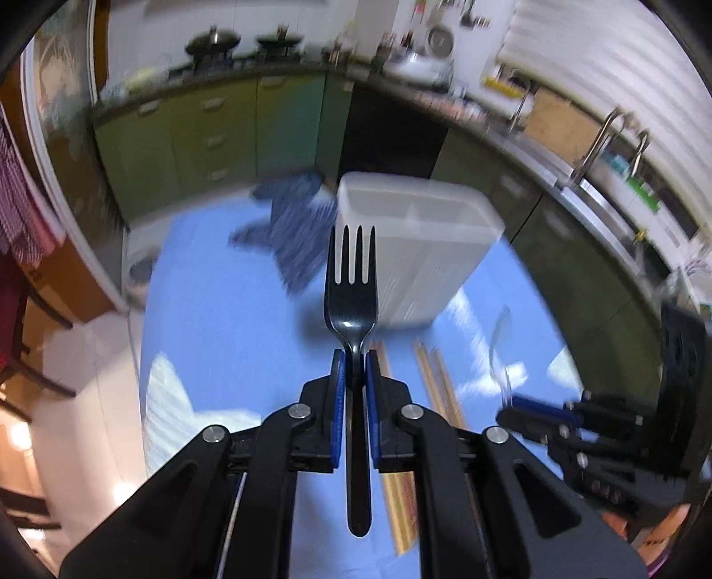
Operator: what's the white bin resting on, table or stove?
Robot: table
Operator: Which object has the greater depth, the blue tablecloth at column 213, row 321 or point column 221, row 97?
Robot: point column 221, row 97
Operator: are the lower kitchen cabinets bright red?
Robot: no, they're green
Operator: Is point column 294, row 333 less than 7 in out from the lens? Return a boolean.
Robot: false
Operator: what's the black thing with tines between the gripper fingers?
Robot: fork
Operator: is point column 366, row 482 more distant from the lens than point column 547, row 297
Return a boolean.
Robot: false
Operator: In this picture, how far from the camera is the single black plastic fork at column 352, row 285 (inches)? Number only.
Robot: 5.4
